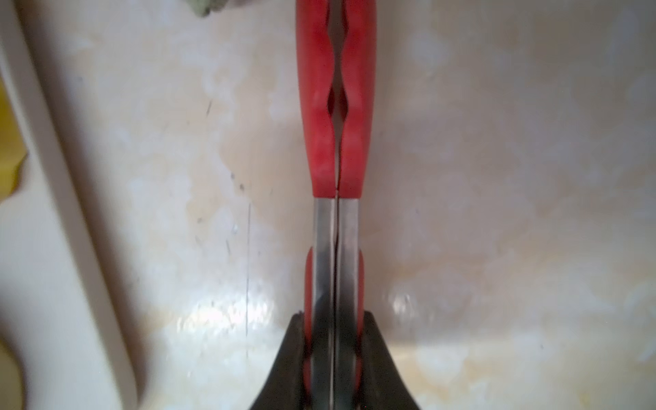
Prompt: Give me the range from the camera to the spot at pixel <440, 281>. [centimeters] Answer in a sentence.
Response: The estimated depth of the spot at pixel <440, 281> from the camera is 10.3 cm.

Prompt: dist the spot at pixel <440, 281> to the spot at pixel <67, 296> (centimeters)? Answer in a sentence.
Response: The real-world distance between the spot at pixel <440, 281> and the spot at pixel <67, 296> is approximately 16.4 cm.

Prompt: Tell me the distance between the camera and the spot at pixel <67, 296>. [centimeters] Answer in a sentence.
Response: From the viewpoint of this photo, the spot at pixel <67, 296> is 10.0 cm away.

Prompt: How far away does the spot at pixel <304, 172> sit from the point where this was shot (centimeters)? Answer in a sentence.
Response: The spot at pixel <304, 172> is at a depth of 9.6 cm.

